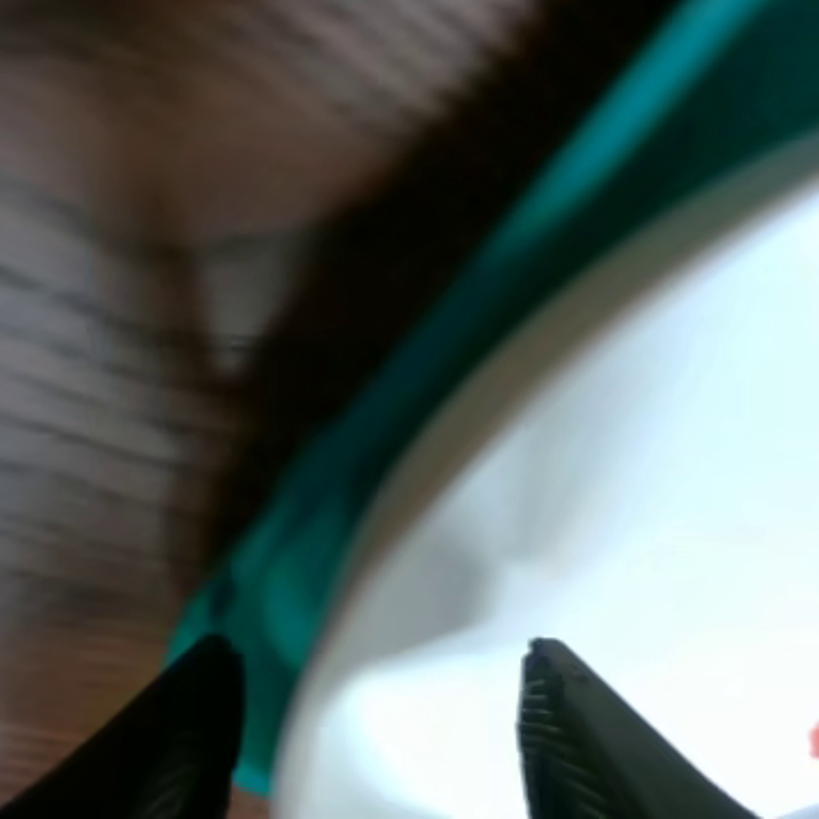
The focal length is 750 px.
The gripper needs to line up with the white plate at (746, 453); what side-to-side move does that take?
Around 5.4 cm right.

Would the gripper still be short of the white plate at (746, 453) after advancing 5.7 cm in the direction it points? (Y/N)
N.

